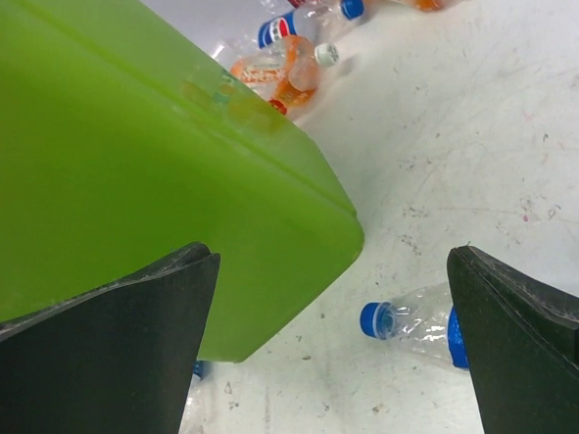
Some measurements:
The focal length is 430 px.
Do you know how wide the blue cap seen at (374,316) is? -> To grasp the blue cap seen at (374,316), the gripper must open about 2.8 cm.
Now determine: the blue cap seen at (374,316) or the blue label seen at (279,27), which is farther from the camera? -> Between the blue cap seen at (374,316) and the blue label seen at (279,27), the greater distance from the camera belongs to the blue label.
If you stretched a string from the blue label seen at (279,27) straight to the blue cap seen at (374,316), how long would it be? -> The distance separating the blue label seen at (279,27) and the blue cap seen at (374,316) is roughly 45.5 cm.
